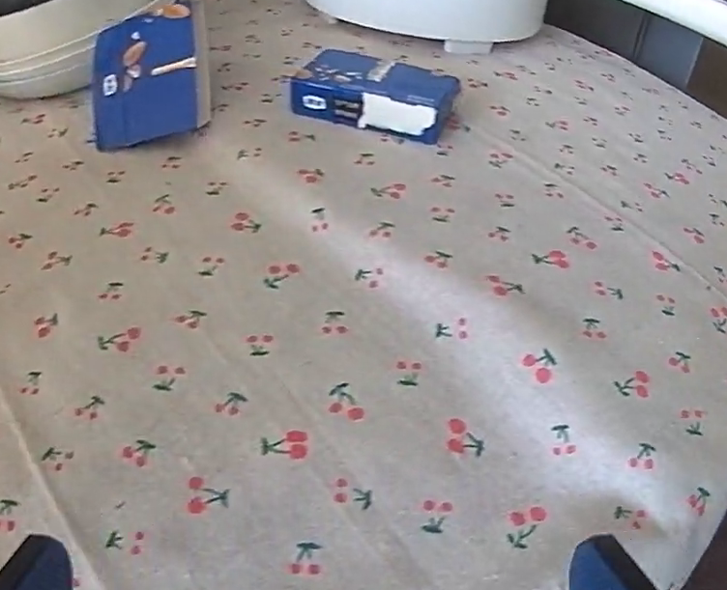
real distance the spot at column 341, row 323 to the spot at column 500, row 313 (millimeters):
67
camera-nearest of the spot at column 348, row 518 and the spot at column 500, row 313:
spot at column 348, row 518
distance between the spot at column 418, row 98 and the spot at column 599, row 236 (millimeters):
127
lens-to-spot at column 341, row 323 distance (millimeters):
250
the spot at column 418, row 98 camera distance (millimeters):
328
